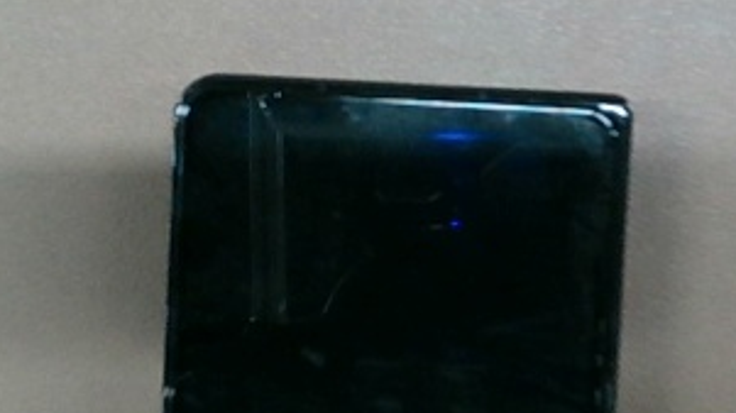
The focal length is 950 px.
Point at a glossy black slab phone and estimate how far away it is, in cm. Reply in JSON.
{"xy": [394, 262], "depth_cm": 14.2}
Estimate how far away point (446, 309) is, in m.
0.142
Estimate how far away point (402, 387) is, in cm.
14.2
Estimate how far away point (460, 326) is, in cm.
14.2
